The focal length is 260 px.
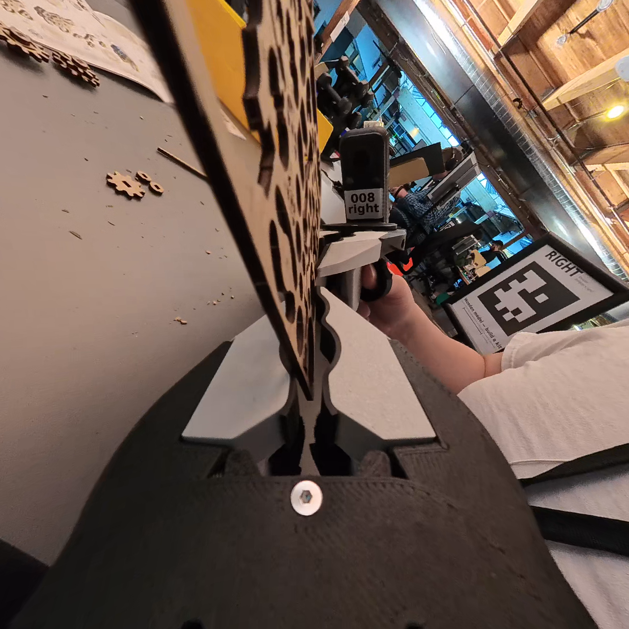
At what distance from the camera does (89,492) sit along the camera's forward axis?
90mm

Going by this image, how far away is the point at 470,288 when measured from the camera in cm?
76.6

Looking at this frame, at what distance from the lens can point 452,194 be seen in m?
1.668

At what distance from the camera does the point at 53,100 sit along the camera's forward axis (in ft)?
0.607

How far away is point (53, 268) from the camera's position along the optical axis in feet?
0.403

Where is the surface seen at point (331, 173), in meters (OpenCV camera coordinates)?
(0.066, -0.554, 1.034)

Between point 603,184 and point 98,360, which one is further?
point 603,184

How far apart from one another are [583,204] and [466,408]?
6.897 meters

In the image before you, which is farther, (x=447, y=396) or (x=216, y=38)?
(x=216, y=38)

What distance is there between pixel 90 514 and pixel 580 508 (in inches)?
9.93

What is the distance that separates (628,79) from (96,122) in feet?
15.722

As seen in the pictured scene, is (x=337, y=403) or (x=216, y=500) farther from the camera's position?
(x=337, y=403)

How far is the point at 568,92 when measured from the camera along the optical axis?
3.615 m

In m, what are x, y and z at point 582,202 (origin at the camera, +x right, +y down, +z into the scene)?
(4.748, -1.981, 4.673)

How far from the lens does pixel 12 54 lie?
0.598 ft

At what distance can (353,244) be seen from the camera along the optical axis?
0.171 meters

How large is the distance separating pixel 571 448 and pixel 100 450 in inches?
11.20
